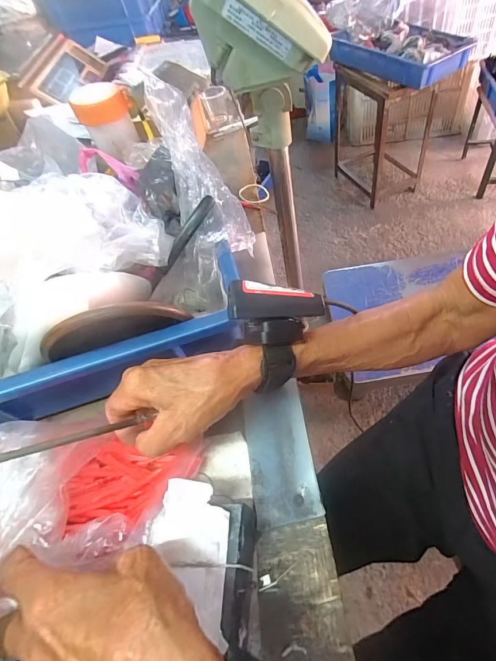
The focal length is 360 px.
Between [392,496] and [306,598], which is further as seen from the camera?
[392,496]

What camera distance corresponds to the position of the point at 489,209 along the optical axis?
1245mm

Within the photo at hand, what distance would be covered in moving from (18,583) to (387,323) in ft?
0.91

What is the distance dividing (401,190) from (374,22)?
602 millimetres

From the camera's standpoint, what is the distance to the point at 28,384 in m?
0.32

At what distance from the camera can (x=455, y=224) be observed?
4.103 ft

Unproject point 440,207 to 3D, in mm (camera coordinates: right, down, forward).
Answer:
(781, -501, 1319)

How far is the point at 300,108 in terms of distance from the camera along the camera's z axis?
6.335 feet

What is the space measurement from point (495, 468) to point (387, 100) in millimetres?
1162

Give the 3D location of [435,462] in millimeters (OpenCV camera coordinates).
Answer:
(199, 137, 363)

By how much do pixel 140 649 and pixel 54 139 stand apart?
1.916 ft

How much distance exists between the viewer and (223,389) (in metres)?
0.26

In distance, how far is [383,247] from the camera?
1.27m

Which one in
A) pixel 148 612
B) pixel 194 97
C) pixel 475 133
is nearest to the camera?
pixel 148 612

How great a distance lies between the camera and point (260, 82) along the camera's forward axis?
17.11 inches

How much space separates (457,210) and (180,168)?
129.8cm

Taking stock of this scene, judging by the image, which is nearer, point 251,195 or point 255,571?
point 255,571

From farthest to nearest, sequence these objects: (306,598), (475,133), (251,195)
(475,133) → (251,195) → (306,598)

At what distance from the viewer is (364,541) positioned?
420 mm

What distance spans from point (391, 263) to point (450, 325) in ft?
2.76

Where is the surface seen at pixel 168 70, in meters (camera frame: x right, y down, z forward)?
(-0.122, -0.421, 0.579)

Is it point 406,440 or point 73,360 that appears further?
point 406,440

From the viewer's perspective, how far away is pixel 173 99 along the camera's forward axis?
399mm
